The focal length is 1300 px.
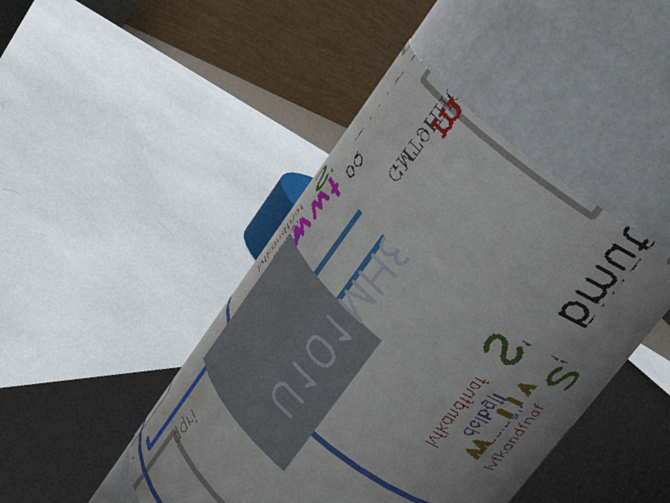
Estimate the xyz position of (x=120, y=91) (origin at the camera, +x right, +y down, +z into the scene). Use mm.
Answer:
(-67, -50, 406)

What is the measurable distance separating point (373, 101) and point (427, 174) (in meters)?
0.018

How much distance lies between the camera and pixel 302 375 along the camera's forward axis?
0.167 meters

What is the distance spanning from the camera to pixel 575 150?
6.00 inches

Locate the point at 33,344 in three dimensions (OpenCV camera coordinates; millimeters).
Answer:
(-57, 18, 247)

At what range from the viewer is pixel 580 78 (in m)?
0.151

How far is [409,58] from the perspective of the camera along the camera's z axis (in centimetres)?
16.9

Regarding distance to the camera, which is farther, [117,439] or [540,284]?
[117,439]

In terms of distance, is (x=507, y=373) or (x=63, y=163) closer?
(x=507, y=373)

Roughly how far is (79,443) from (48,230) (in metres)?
0.088

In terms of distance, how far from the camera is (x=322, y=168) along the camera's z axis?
179mm

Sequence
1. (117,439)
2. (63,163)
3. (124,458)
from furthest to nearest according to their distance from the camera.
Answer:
(63,163) → (117,439) → (124,458)

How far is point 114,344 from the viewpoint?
266 mm

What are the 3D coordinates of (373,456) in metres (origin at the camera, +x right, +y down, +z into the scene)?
(0.005, 0.026, 0.166)

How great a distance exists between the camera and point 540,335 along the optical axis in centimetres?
16.0

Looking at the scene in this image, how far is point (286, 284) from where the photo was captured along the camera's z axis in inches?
6.76

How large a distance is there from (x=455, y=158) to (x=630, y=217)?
0.072ft

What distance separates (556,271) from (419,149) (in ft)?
0.073

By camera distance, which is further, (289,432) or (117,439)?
(117,439)

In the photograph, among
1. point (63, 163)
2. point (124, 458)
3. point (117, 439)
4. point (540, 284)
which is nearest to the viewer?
point (540, 284)

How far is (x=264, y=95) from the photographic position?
3448 mm

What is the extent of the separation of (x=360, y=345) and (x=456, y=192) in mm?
23

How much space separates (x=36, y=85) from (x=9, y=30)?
0.222 meters
